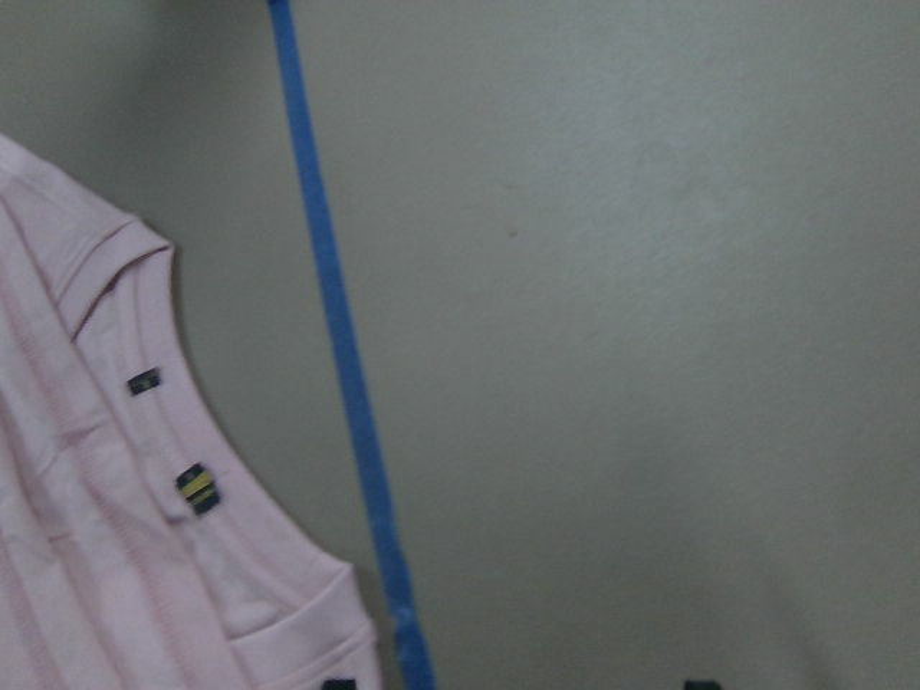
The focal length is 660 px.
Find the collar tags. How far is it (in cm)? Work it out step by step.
Pixel: (194, 490)
Edges: (185, 500), (213, 478)
Size in the image = sqrt((213 - 185)^2 + (500 - 478)^2) = 36 px
Real size: about 1.3 cm
Depth = focal length * real size / size in the image = 660 * 1.3 / 36 = 23.8 cm
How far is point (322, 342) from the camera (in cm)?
25.5
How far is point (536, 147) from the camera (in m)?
0.267
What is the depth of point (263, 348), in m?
0.259
